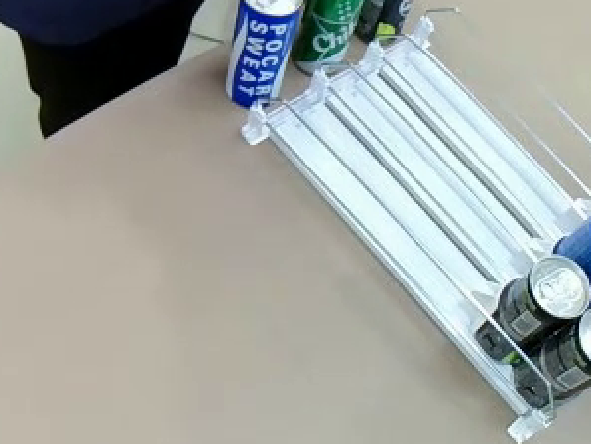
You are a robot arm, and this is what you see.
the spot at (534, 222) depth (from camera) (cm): 68
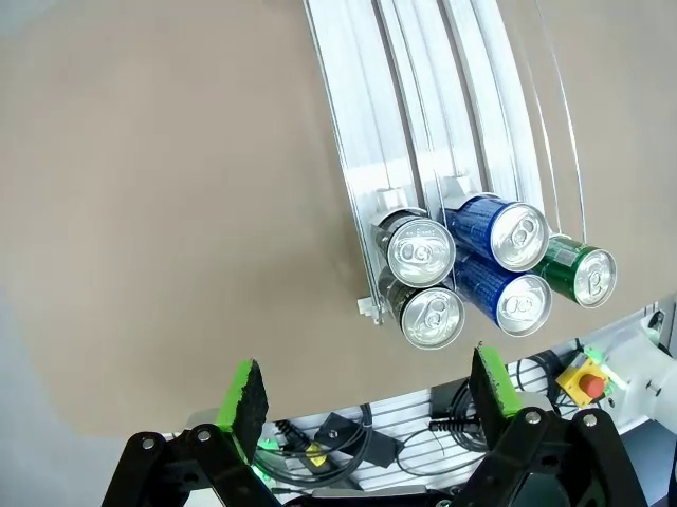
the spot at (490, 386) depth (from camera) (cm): 11
